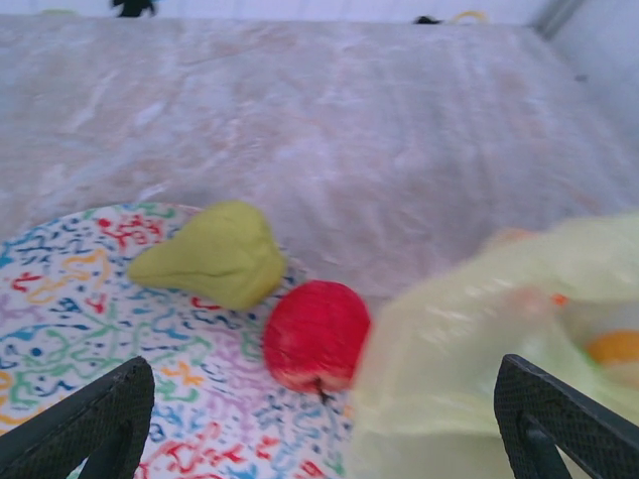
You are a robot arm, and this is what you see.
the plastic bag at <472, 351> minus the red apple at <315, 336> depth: -2.8 centimetres
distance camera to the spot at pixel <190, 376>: 23.4 centimetres
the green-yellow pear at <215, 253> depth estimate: 21.2 centimetres
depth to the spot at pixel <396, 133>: 40.3 centimetres
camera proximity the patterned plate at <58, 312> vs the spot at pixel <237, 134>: the patterned plate at <58, 312>
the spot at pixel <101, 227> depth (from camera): 25.7 centimetres
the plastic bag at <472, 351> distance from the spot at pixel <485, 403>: 2.7 centimetres
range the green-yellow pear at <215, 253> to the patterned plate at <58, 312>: 10.5 centimetres
